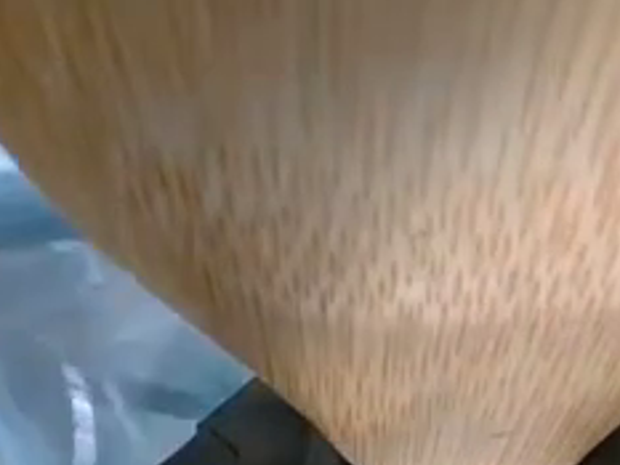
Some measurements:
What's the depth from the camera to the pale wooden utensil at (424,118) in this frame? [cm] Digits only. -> 5.3
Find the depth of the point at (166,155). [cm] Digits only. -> 5.9
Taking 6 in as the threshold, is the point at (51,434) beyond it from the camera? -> Yep
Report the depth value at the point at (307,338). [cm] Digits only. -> 7.0
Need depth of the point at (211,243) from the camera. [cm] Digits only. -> 6.4
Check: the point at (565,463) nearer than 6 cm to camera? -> Nope
